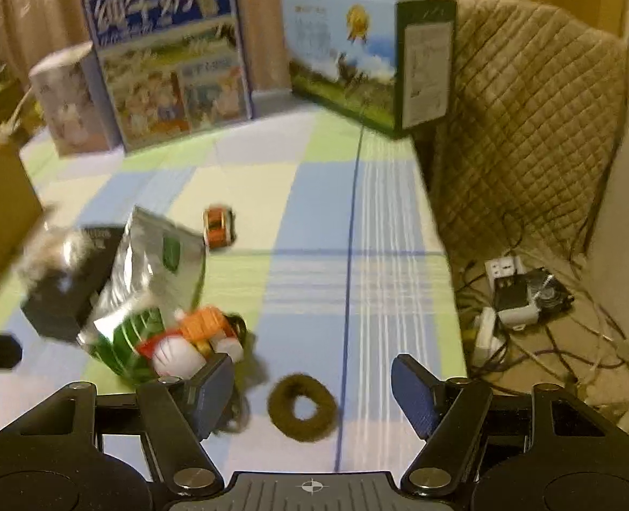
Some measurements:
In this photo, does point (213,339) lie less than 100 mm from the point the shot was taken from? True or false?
false
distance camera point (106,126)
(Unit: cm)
58.8 cm
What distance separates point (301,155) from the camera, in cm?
54.1 cm
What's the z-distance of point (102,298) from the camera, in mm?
314 mm
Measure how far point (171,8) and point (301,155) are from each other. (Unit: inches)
11.6 in
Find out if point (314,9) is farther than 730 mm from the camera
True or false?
false
